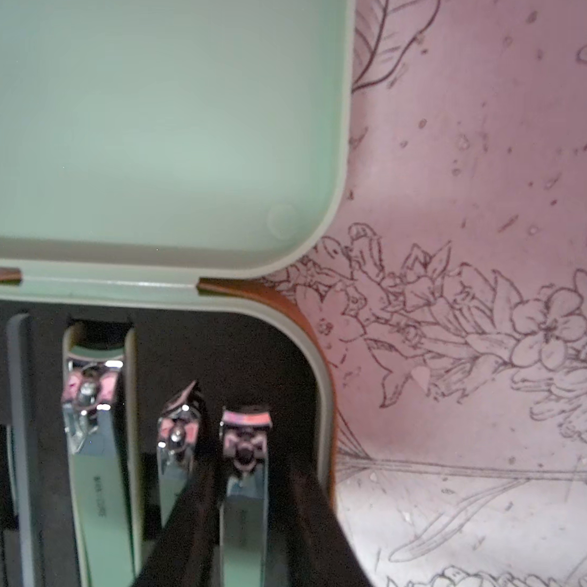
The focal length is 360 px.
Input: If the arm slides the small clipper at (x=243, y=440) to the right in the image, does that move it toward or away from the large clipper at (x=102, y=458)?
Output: away from
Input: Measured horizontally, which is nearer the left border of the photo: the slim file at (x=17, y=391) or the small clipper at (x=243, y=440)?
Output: the slim file
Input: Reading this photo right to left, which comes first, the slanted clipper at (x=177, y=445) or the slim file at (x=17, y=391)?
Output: the slanted clipper
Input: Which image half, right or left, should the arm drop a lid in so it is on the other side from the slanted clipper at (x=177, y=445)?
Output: right
